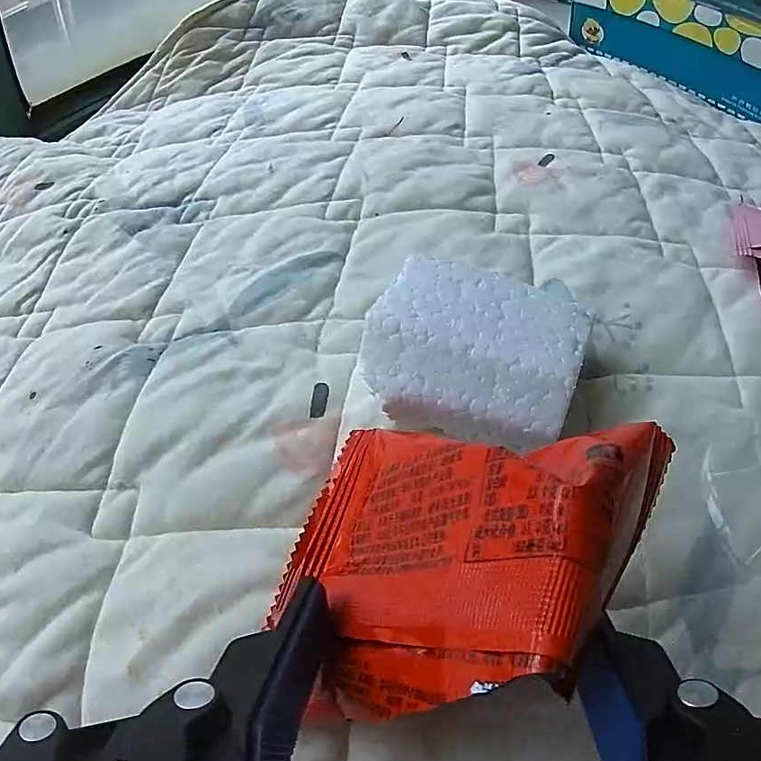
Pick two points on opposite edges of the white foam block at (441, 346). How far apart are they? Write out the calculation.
Physical size ~ 6.2 cm
Edge pixels: (362, 331), (578, 374)
Size in the image = sqrt((578 - 362)**2 + (374 - 331)**2) = 220 px
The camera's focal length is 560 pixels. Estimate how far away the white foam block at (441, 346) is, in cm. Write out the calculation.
Depth = focal length * physical size / size in the image = 560 * 6.2 / 220 = 15.8 cm
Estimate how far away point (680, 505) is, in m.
0.16
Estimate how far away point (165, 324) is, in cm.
19.1
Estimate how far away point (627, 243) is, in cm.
21.8
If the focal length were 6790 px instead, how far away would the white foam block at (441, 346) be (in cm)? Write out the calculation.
Depth = focal length * physical size / size in the image = 6790 * 6.2 / 220 = 191.4 cm
